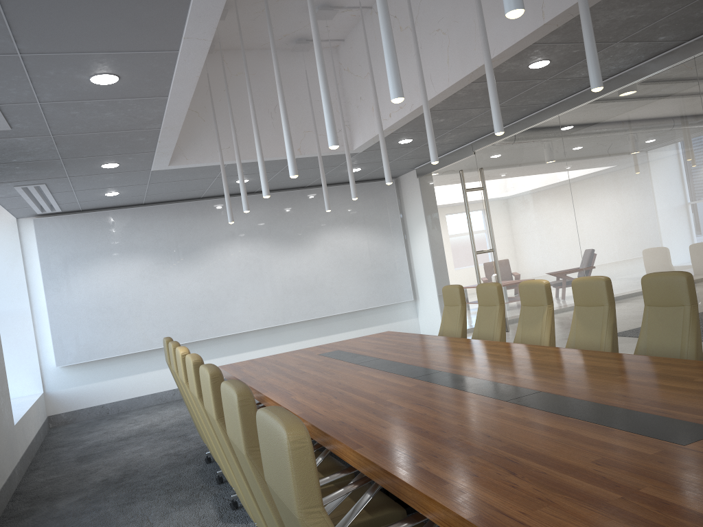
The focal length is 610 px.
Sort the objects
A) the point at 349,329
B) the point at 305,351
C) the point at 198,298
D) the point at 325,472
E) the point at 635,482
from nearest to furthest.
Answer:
1. the point at 635,482
2. the point at 325,472
3. the point at 305,351
4. the point at 198,298
5. the point at 349,329

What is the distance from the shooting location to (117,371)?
1045cm

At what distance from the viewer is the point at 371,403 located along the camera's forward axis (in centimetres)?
410

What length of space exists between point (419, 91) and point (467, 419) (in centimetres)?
447

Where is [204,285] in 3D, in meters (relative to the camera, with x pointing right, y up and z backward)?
(-2.63, -0.40, -10.86)

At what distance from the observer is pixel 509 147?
8.95m

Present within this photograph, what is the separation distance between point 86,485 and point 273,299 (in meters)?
5.34

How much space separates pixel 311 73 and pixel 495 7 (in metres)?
3.78

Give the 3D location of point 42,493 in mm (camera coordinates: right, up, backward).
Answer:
(-3232, -2407, -6362)

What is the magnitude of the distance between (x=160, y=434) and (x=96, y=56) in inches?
222

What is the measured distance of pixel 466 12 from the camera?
5786 mm

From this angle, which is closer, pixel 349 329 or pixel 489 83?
pixel 489 83

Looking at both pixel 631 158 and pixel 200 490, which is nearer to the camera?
pixel 200 490

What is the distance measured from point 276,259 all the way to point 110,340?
3177 millimetres

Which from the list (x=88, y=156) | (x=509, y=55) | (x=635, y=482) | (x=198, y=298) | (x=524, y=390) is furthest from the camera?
(x=198, y=298)

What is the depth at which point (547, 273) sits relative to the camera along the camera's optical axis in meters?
8.57

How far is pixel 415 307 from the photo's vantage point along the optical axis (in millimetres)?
12547

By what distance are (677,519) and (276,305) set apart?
9.73 m

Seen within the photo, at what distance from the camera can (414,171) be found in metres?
11.8

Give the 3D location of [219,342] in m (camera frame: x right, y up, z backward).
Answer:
(-2.41, -1.43, -11.10)

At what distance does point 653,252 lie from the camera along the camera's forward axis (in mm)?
6835

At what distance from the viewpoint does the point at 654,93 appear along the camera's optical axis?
6524 mm

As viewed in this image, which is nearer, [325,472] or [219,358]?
[325,472]
